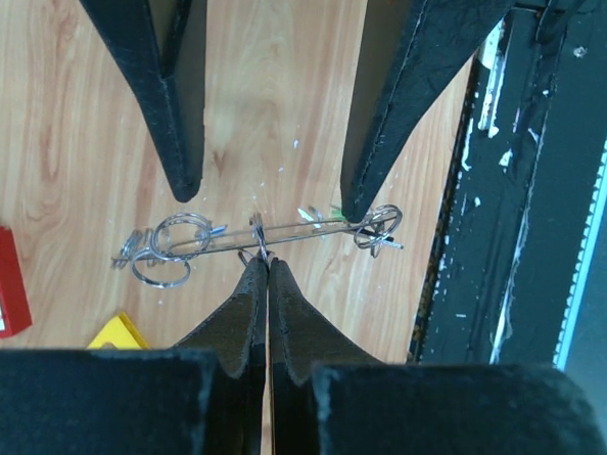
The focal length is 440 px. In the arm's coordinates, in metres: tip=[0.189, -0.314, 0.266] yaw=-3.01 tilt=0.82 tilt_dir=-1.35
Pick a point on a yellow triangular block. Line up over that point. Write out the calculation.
Yellow triangular block: pixel (119, 334)
Where the gripper would land: (294, 213)
Offset right in the image ≈ -0.159 m
Offset up in the image ≈ -0.115 m
Image right, in the arm's axes = (cos(yaw), sin(yaw)) = (cos(-3.01), sin(-3.01)) = (-0.991, -0.131)
Image up, in the arm's axes = (-sin(yaw), cos(yaw)) = (0.131, -0.991)
Move = offset right * image right + offset up * image up = -0.159 * (-0.991, -0.131) + (-0.115) * (0.131, -0.991) = (0.143, 0.135) m
Target = tip + move = (0.189, -0.314) + (0.143, 0.135) = (0.332, -0.179) m
Distance to move = sqrt(0.143^2 + 0.135^2) = 0.197 m
Already lined up (within 0.02 m)? 0.197 >= 0.02, so no
